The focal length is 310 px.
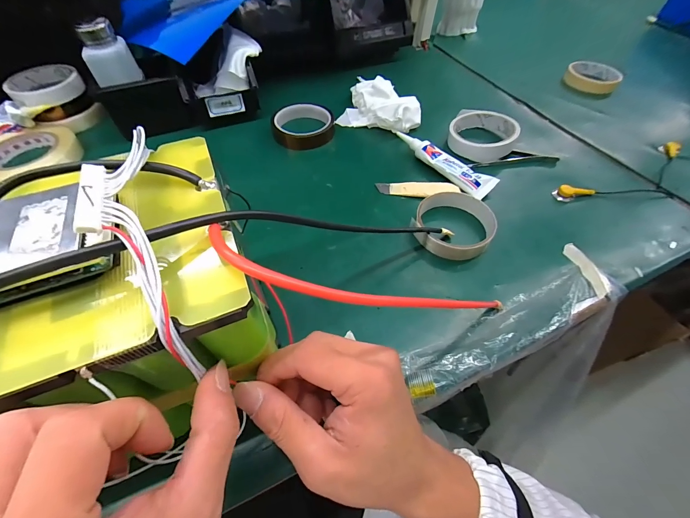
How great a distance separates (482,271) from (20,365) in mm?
335

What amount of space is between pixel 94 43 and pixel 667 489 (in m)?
1.61

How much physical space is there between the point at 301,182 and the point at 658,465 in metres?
1.26

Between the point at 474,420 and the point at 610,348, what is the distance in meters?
0.57

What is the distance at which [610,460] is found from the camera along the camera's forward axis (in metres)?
0.96

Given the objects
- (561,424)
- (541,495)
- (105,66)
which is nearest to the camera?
(541,495)

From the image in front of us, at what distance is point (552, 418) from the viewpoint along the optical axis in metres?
1.08

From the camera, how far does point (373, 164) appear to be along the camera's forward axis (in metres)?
0.42

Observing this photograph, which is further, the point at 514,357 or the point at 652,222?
the point at 652,222

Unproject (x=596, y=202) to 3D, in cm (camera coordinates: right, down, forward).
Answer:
(29.3, -6.6, 35.6)

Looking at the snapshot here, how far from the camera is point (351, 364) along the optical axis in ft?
0.53

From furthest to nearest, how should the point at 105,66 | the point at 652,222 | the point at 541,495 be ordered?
the point at 105,66 > the point at 652,222 > the point at 541,495

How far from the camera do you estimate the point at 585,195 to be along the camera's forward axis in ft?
1.19

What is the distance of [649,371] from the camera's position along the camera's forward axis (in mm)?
787

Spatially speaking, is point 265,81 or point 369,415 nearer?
point 369,415

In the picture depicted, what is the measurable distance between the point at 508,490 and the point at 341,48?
2.088ft

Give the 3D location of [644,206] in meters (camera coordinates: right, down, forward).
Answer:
(0.336, -0.058, 0.343)

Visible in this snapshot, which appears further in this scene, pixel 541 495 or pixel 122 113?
pixel 122 113

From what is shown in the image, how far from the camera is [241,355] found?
173 mm

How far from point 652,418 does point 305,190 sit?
113.4cm

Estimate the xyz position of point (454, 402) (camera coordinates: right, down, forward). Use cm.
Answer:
(24.6, 32.2, 68.7)

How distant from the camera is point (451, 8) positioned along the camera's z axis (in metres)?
0.61

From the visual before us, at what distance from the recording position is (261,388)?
6.73 inches
